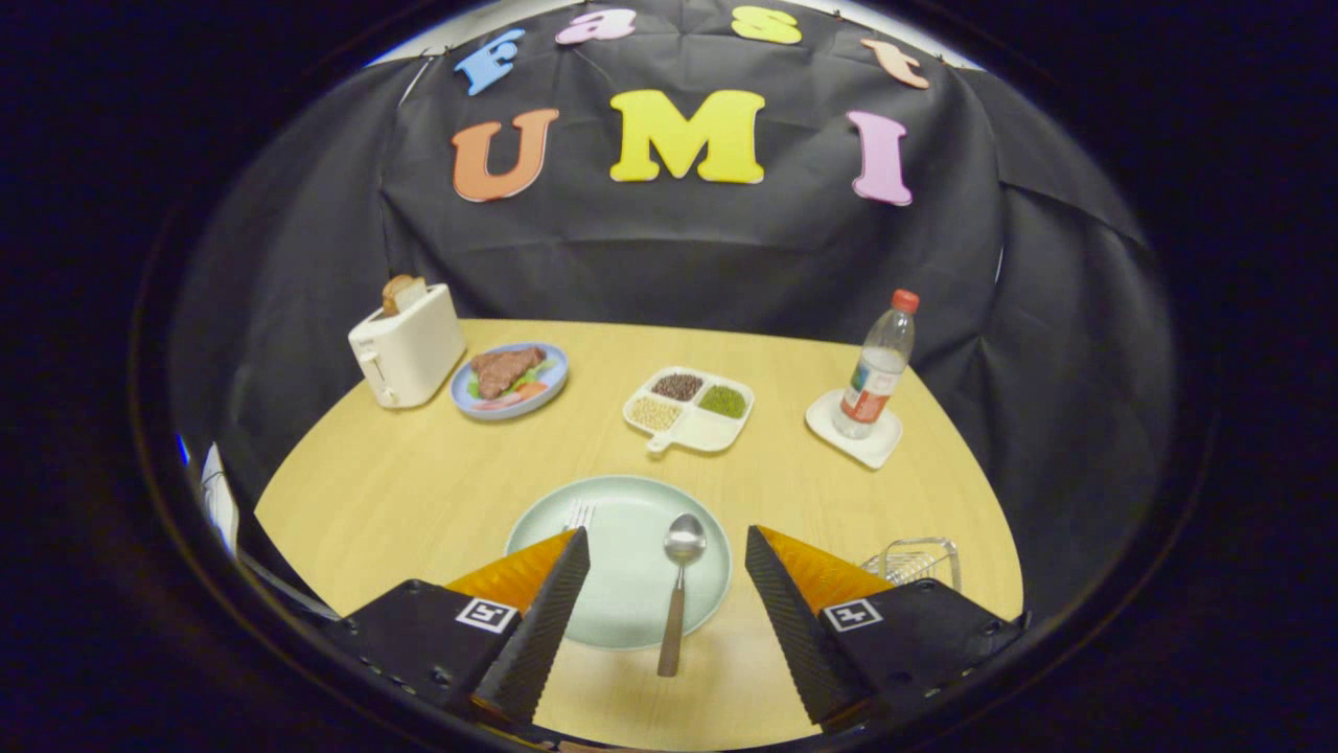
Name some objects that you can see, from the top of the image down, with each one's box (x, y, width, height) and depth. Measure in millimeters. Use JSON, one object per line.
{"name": "white toaster", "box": [348, 283, 117, 125], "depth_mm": 364}
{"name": "plastic water bottle", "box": [832, 290, 87, 149], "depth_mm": 345}
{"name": "blue plate", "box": [449, 342, 120, 78], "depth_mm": 498}
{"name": "brown steak", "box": [470, 346, 76, 54], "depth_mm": 459}
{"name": "white divided dish", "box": [623, 366, 132, 88], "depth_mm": 426}
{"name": "white divided dish", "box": [805, 389, 97, 81], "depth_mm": 386}
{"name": "light green plate", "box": [506, 476, 226, 175], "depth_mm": 224}
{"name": "silver spoon", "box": [658, 514, 49, 163], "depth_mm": 268}

